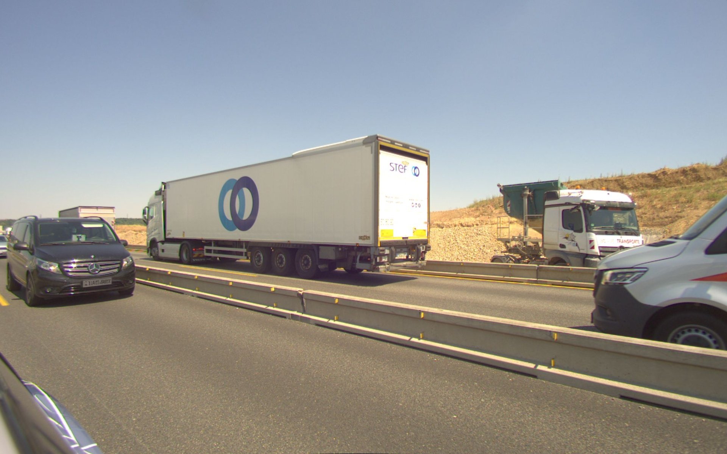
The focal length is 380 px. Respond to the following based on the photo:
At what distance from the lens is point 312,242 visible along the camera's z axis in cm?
1139

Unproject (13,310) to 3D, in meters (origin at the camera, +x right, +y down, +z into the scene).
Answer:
(-6.81, 1.64, 7.48)

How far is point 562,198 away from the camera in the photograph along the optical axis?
1337cm

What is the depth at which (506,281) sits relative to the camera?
1107cm

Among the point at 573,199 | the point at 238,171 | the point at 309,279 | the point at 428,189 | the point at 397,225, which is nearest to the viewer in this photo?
the point at 397,225

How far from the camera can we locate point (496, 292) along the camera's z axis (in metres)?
9.04

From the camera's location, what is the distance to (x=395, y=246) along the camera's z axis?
9351 millimetres

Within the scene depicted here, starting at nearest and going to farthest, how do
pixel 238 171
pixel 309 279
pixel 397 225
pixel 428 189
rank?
pixel 397 225 → pixel 428 189 → pixel 309 279 → pixel 238 171

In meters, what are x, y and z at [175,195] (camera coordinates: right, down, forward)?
(-8.63, -1.41, 17.91)

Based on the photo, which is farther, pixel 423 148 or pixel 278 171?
pixel 278 171

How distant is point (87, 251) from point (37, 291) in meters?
1.32

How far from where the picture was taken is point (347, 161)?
34.4 feet

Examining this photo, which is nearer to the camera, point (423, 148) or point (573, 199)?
point (423, 148)

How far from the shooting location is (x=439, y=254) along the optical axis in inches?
422

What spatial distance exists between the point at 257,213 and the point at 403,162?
6.36 m

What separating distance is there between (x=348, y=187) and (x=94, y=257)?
6656 millimetres

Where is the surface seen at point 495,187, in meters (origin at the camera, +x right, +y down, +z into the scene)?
(6.44, -1.75, 17.63)

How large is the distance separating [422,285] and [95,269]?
8.32m

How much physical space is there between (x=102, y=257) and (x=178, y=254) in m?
8.19

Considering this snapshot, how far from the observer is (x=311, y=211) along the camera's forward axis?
1146 centimetres

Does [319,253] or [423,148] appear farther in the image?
[319,253]

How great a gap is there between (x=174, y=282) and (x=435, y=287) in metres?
6.68

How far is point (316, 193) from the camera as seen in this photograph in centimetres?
1129
